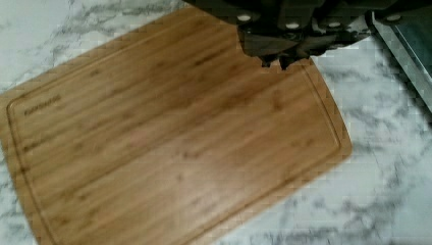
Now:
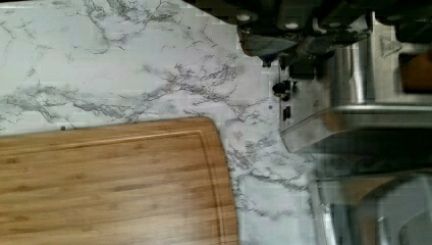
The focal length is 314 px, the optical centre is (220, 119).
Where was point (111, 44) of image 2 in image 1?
out of view
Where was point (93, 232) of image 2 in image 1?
[191, 105]
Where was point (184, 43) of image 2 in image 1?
out of view
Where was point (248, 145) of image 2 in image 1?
out of view
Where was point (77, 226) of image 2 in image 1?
[176, 105]
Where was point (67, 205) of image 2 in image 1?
[160, 92]
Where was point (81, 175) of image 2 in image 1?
[159, 64]
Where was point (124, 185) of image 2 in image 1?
[200, 59]
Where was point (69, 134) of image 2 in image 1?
[134, 35]
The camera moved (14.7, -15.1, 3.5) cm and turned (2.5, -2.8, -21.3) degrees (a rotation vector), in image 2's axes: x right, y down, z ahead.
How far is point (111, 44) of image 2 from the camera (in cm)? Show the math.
Same point in image 1: out of view, so can't triangulate
Depth by eye ~ 46.7 cm
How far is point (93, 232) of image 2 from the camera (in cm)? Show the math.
Same point in image 1: (191, 105)
Lens distortion: small
Corrected for the turn = (191, 105) rotated by (-2.5, 2.8, 21.3) degrees = (211, 112)
Disparity in y = 112 - 232 = -120 px
Pixels from centre = 112 - 119 = -7 px
Depth = (focal length * move down - pixels from centre * move ahead) / disparity = (314 * (-15.1) - (-7) * 3.5) / (-120) = (-4741.4 - (-24.5)) / (-120) = -4716.9 / (-120) = 39.3 cm
